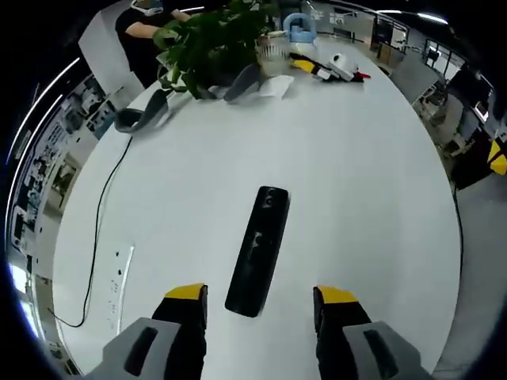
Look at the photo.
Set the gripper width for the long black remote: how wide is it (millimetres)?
41 millimetres

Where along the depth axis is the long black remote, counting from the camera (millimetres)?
176 millimetres

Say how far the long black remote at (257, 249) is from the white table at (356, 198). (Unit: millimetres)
144 millimetres

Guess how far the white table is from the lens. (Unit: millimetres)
198 millimetres

